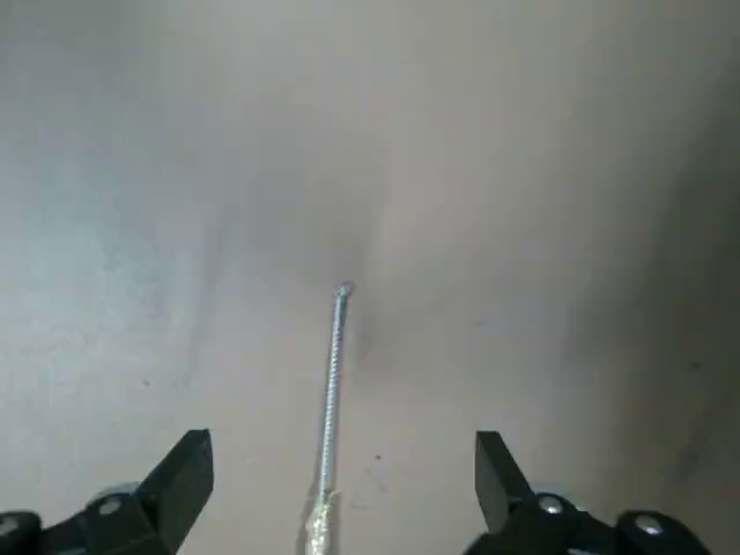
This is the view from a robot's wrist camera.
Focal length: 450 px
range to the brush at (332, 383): 20.8 centimetres.
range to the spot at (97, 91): 19.1 centimetres.
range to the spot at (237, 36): 18.6 centimetres.
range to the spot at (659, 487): 21.3 centimetres.
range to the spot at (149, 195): 19.7 centimetres.
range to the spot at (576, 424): 20.9 centimetres.
